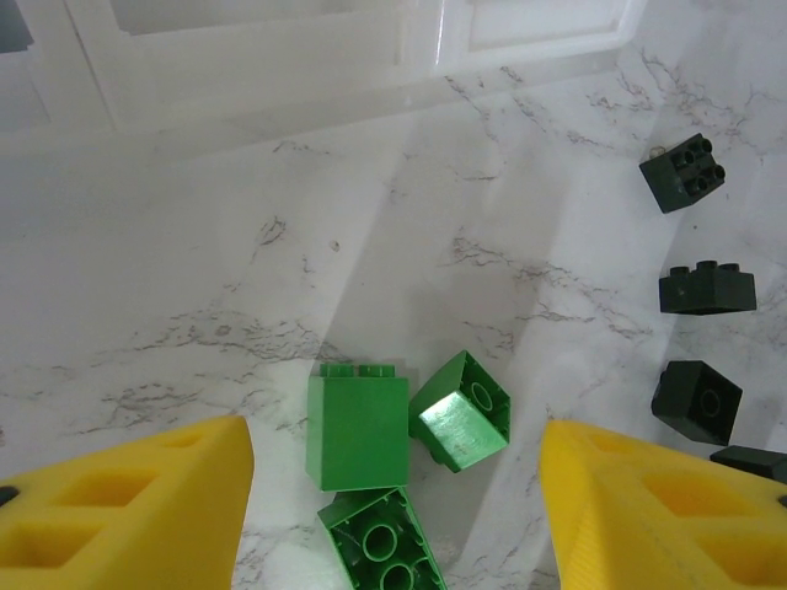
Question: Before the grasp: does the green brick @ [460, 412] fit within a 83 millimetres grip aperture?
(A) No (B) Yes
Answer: B

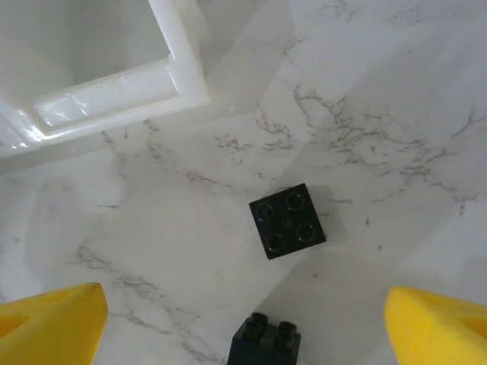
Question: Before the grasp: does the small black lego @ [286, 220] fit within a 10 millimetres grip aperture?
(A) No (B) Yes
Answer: A

